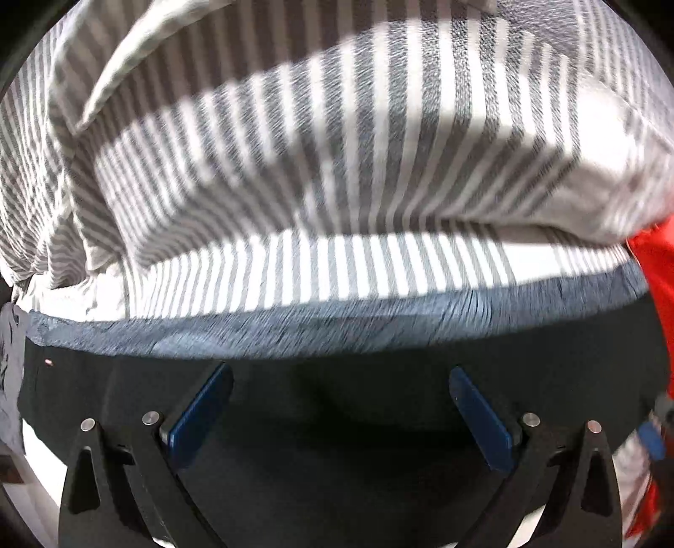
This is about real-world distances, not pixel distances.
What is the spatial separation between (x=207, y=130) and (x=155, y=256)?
0.144 m

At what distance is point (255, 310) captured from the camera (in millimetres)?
173

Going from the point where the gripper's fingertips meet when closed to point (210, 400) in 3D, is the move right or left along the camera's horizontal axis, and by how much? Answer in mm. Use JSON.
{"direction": "left", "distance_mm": 48}

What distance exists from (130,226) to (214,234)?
2.99 inches

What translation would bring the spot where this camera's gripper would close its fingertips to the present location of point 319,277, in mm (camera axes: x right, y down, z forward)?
(-12, -40, 45)

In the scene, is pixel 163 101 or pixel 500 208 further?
pixel 500 208

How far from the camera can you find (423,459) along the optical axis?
100 millimetres

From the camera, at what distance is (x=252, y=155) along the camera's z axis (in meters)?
0.106

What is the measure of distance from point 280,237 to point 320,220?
0.037 metres

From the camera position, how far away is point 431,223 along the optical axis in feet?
0.544

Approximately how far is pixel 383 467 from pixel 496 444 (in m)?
0.065

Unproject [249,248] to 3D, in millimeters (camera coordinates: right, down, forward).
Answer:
(-67, -27, 189)

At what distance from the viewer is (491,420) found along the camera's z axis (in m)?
0.063

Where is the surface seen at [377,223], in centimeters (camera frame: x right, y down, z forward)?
(2.6, -4.0, 16.5)

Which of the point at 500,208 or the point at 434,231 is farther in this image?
the point at 434,231

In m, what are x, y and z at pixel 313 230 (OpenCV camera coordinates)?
(-0.017, -0.037, 0.175)

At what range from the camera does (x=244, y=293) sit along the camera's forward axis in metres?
0.180

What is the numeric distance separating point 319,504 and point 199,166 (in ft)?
0.599

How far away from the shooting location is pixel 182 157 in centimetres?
10.5

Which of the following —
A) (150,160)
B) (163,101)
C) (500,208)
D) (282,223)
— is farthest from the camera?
(282,223)

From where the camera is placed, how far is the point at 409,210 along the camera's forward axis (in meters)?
0.150

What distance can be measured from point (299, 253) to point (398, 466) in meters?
0.148

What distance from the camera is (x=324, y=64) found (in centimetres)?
7.0

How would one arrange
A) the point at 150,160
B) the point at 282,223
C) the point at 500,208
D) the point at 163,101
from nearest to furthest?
the point at 163,101
the point at 150,160
the point at 500,208
the point at 282,223

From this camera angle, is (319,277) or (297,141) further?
(319,277)

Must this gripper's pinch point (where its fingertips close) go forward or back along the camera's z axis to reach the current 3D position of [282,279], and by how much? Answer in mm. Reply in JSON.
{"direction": "forward", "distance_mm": 49}

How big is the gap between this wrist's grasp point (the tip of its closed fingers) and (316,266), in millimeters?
69
